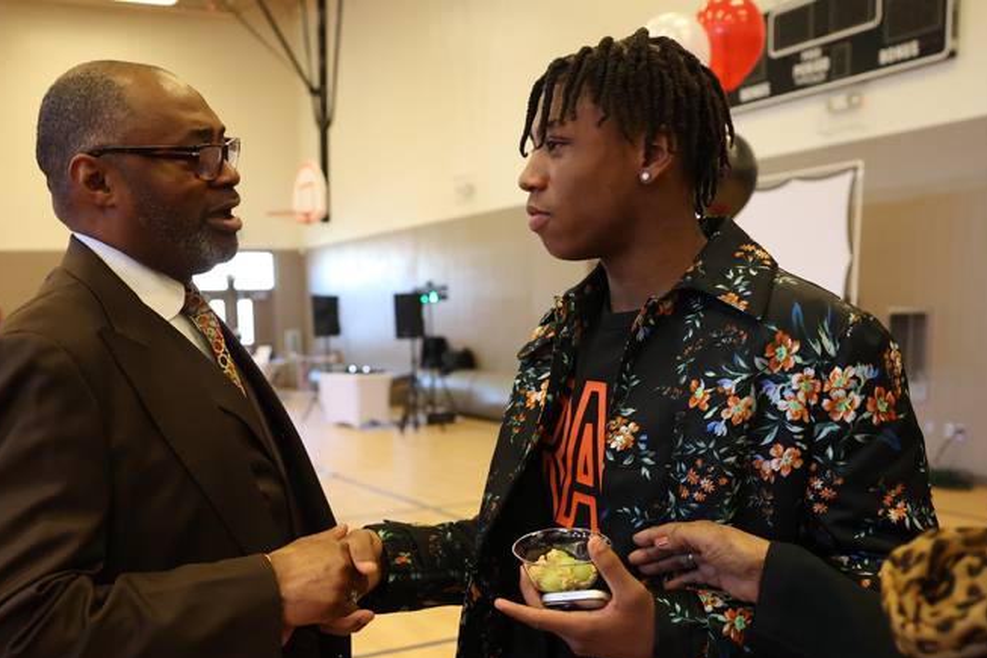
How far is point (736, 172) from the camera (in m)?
3.605
